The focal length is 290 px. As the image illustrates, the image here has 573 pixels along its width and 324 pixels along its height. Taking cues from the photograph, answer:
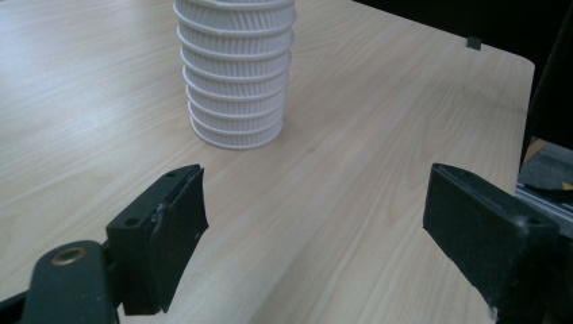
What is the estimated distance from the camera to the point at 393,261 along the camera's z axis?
180 mm

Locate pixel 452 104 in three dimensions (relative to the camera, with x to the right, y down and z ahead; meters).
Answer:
(0.180, -0.063, 0.317)

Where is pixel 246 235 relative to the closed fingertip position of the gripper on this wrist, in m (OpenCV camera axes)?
(-0.034, 0.038, 0.067)

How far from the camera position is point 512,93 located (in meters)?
0.351

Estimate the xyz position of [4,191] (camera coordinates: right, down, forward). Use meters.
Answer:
(-0.177, 0.018, 0.183)

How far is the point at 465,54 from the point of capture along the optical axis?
419mm

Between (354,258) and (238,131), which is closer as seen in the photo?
(354,258)

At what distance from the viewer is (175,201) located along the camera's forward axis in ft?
0.250

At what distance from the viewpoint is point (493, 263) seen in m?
0.068

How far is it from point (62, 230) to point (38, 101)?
0.140 metres

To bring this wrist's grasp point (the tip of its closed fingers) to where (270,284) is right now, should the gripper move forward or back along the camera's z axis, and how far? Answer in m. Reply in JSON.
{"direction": "forward", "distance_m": 0.049}

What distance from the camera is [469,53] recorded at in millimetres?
425

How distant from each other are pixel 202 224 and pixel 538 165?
5.535 ft

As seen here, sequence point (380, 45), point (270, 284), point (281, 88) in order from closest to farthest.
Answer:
point (270, 284) < point (281, 88) < point (380, 45)

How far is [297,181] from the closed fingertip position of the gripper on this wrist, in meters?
0.103

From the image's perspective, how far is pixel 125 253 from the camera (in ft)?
0.210

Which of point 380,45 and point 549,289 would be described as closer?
point 549,289

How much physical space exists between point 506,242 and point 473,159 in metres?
0.224

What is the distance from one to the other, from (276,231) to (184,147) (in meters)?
0.100

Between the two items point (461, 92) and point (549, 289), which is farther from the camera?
point (461, 92)

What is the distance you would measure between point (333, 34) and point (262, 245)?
0.339 meters

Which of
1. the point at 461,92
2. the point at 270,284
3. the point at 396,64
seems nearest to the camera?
the point at 270,284

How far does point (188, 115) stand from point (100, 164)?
79 millimetres

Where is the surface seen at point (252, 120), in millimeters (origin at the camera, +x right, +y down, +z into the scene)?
(-25, -30, 215)

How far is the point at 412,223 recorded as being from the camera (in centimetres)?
20.1

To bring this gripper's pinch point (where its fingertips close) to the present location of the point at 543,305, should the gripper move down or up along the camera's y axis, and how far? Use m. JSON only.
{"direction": "down", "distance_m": 0.024}

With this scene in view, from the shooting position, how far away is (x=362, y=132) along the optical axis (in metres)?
0.264
